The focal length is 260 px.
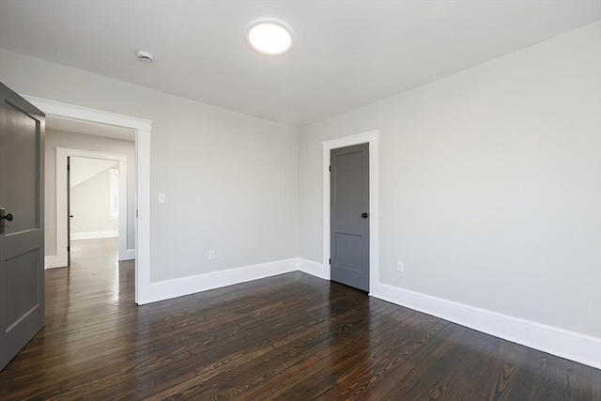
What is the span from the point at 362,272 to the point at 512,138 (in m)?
2.20

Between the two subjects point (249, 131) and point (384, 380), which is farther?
point (249, 131)

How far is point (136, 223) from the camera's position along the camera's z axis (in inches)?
117

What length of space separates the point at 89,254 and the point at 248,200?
173 inches

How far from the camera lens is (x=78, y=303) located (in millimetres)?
2969

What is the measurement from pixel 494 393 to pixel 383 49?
8.57ft

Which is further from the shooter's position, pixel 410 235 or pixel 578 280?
pixel 410 235

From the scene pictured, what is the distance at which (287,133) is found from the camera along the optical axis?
4.39 metres

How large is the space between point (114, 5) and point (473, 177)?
3.20m

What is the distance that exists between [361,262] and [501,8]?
9.24ft

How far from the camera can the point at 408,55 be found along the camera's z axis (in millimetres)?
2287

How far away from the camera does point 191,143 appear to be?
334 centimetres

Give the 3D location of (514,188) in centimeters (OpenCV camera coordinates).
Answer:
(186, -11, 224)

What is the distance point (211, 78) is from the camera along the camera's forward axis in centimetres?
271

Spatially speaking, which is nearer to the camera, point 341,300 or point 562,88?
point 562,88

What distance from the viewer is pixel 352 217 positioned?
3.62 metres

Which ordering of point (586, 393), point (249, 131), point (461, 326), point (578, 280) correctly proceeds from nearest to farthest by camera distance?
point (586, 393) < point (578, 280) < point (461, 326) < point (249, 131)

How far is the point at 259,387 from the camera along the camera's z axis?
166cm

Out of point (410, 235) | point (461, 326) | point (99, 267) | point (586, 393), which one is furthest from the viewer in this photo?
point (99, 267)

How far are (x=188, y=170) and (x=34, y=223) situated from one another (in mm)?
1498

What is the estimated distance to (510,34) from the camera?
6.53 ft

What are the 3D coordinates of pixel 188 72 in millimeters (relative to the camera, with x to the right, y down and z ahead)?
(-1129, -1285, 2596)

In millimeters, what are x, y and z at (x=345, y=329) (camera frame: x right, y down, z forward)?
(417, 1203, 2412)
